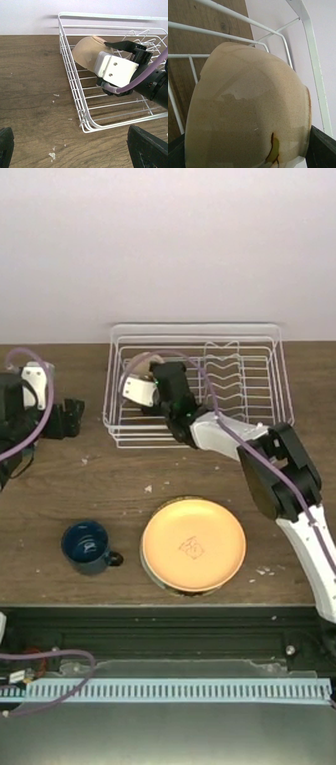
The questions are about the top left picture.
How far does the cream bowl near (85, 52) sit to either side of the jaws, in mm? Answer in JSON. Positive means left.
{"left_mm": -35}
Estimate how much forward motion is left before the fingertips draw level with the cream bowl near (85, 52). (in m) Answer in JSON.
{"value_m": 0.24}
